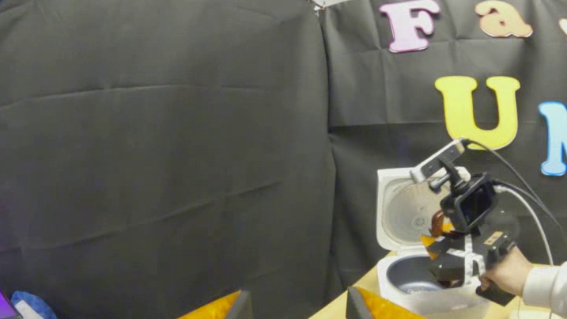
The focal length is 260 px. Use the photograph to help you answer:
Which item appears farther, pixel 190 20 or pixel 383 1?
pixel 383 1

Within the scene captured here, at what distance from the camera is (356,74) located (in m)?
1.180

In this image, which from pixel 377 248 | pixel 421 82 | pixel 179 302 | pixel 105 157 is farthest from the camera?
pixel 377 248

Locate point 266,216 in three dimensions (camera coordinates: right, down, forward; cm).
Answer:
(-6.8, 24.5, 93.7)

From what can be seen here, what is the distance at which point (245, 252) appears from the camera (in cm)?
85.7

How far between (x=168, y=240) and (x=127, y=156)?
298 millimetres

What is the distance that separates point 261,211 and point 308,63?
83.5 cm

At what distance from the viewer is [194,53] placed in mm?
746

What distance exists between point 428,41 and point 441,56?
113 millimetres

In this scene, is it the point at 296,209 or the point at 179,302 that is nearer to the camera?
the point at 179,302

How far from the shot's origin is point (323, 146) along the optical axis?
121.1 centimetres

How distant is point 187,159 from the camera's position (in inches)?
28.83

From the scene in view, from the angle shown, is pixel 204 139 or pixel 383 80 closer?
pixel 204 139

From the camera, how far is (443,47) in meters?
0.853

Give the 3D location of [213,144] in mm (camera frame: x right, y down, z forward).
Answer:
(-229, -58, 799)

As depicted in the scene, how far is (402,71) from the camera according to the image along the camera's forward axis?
3.301ft

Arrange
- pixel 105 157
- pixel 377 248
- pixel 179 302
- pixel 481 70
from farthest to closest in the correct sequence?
pixel 377 248
pixel 481 70
pixel 179 302
pixel 105 157

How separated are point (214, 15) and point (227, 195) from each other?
77.5 cm

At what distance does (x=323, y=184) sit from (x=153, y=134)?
812 mm

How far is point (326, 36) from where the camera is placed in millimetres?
1308

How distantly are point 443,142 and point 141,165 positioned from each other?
1.082 m

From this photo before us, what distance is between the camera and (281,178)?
39.84 inches

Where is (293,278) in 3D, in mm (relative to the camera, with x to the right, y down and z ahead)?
(41, 593, 1004)
